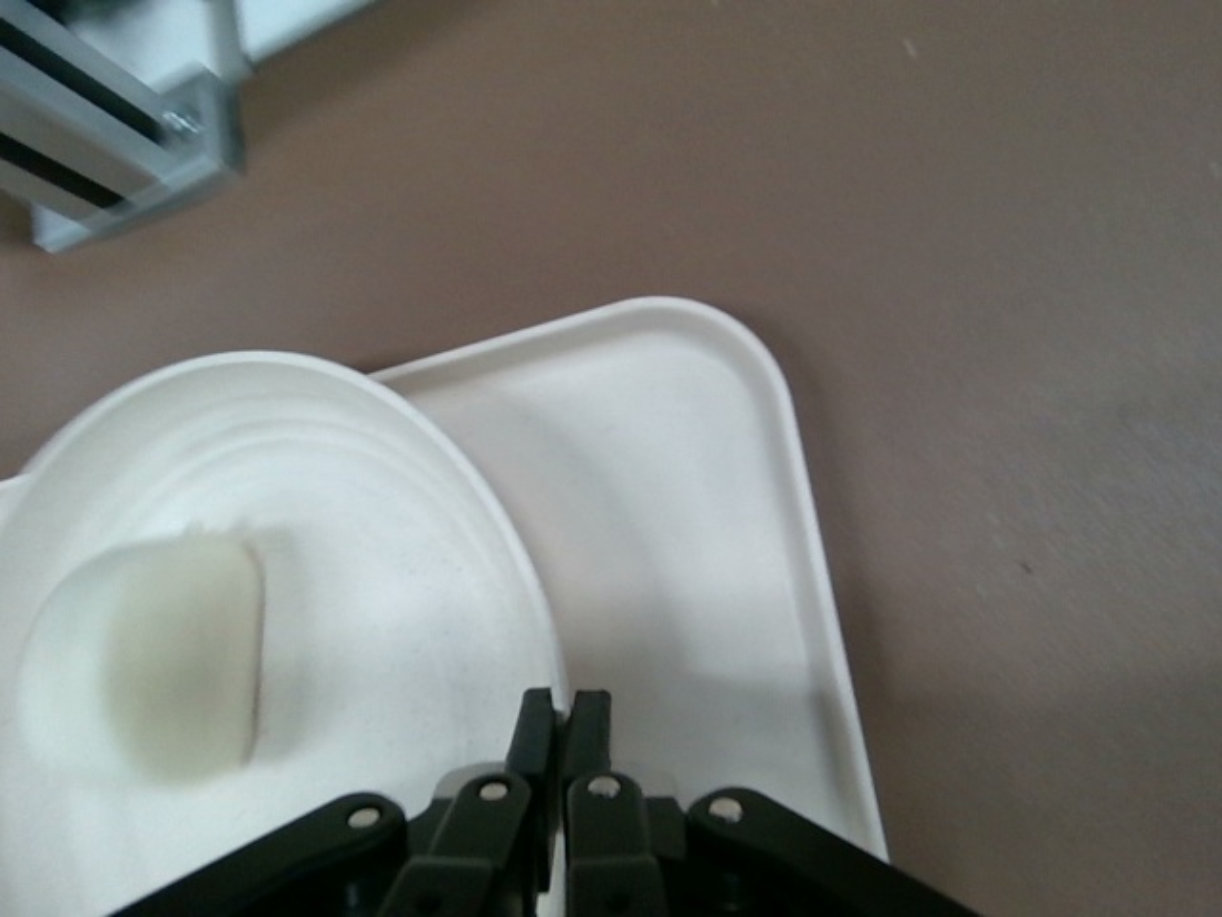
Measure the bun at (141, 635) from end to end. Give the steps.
Real span ≈ 5.8 cm
Edges: (134, 786), (147, 541)
Apparent span = √((147 − 134)² + (786 − 541)²) = 245 px
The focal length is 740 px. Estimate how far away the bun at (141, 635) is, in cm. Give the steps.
Depth = focal length × real span / apparent span = 740 × 5.8 / 245 = 17.5 cm
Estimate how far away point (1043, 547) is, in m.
0.154
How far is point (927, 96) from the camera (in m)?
0.179
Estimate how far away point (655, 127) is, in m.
0.200
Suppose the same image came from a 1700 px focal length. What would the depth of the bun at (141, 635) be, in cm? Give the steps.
Depth = focal length × real span / apparent span = 1700 × 5.8 / 245 = 40.2 cm
